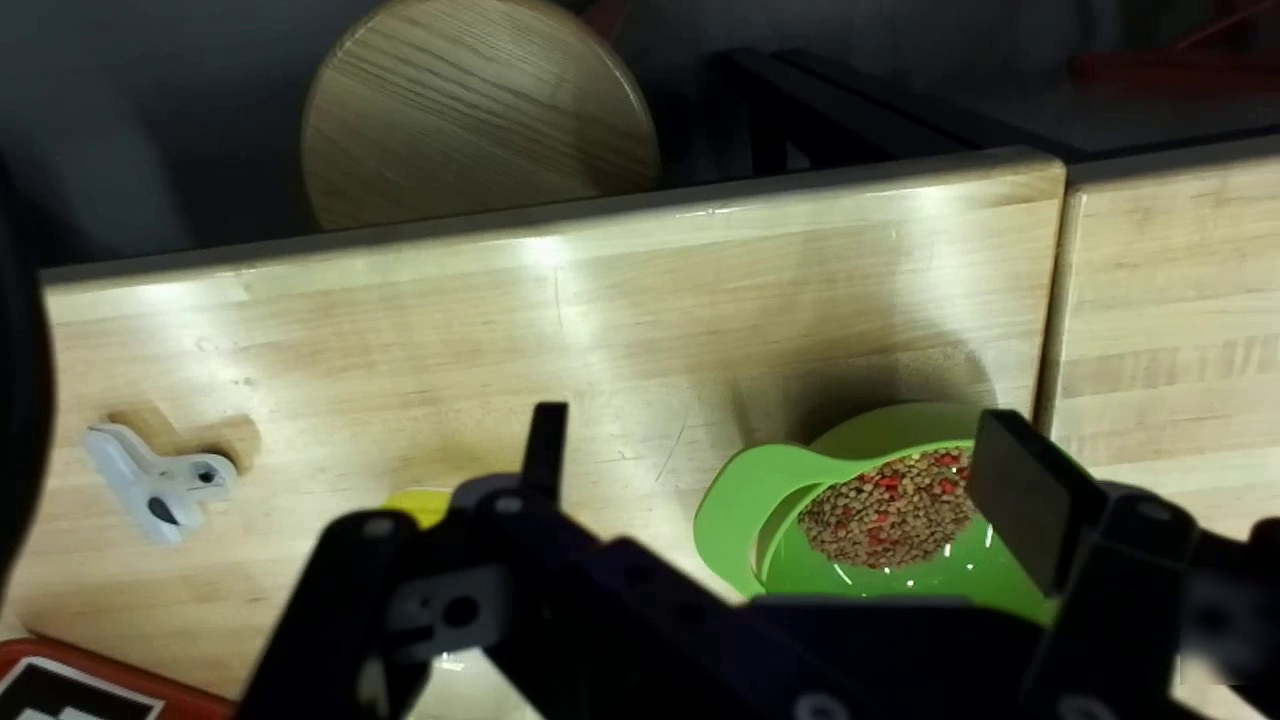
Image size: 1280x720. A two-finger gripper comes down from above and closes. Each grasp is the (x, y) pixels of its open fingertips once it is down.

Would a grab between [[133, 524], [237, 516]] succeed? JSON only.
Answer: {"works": true}

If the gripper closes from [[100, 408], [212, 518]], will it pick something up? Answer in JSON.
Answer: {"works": true}

